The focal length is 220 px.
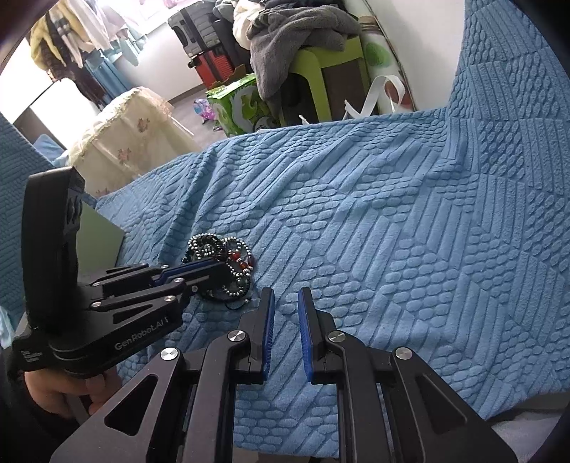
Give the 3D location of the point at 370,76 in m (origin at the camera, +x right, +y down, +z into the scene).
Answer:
(0.259, -0.480, 0.483)

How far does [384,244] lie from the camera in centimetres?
16.7

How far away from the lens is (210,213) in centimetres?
22.5

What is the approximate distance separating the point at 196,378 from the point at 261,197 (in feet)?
0.586

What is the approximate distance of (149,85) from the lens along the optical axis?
162.4 cm

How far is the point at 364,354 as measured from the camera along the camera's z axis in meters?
0.067

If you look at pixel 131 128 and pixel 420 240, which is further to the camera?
pixel 131 128

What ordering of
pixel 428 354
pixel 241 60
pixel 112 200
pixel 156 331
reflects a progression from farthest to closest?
pixel 241 60 → pixel 112 200 → pixel 428 354 → pixel 156 331

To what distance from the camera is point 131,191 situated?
0.341m

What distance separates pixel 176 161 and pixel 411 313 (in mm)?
370

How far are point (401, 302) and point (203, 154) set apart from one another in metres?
0.304

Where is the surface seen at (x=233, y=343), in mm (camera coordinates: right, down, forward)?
(-18, 39, 72)

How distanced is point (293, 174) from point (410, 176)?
12.2cm

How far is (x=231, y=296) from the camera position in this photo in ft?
0.574

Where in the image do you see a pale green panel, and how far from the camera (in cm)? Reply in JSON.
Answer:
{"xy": [100, 232], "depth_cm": 22.8}

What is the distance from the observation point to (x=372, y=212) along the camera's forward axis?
182 millimetres

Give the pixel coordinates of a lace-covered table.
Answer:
[125, 142]

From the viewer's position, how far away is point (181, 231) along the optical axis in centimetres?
22.0

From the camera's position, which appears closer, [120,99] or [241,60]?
[120,99]
